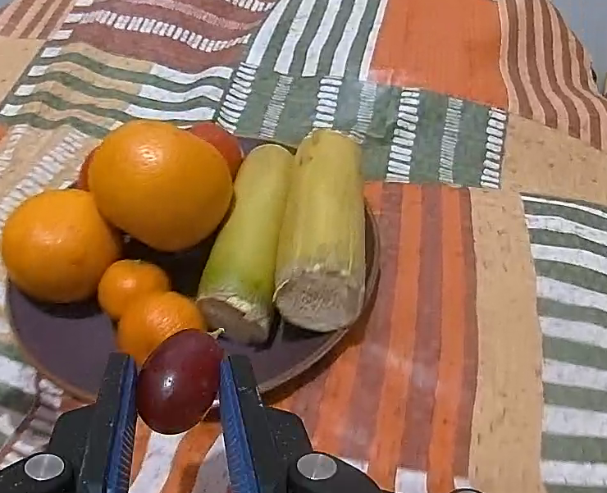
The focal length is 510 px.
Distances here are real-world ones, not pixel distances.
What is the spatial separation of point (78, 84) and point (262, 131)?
165mm

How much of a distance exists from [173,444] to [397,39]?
36.9 centimetres

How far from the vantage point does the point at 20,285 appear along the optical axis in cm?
22.2

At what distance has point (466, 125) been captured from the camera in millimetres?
367

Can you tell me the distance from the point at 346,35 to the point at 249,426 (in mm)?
395

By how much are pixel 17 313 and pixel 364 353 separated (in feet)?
0.55

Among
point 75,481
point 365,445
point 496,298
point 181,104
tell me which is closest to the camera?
point 75,481

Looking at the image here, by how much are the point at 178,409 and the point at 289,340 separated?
107 millimetres

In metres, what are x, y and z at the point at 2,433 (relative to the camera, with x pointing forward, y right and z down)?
(0.184, -0.129, 0.085)

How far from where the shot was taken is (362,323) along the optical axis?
23.1cm

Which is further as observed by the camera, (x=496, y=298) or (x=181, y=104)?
(x=181, y=104)

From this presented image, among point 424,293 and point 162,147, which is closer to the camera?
point 162,147

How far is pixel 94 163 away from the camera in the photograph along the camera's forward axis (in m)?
0.22

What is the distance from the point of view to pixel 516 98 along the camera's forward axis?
0.37m

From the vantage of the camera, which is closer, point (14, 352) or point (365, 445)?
point (365, 445)

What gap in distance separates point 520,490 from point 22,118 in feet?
1.37

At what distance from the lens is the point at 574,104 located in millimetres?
384

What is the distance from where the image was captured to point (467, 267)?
0.26 meters

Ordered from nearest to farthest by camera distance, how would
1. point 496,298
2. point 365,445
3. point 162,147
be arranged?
point 365,445 < point 162,147 < point 496,298

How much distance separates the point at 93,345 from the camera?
8.60 inches

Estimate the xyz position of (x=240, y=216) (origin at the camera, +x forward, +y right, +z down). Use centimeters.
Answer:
(23.3, -2.9, -1.4)

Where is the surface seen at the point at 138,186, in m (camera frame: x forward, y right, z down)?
(0.207, -0.070, -0.026)

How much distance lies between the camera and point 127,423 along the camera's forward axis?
9.0 centimetres
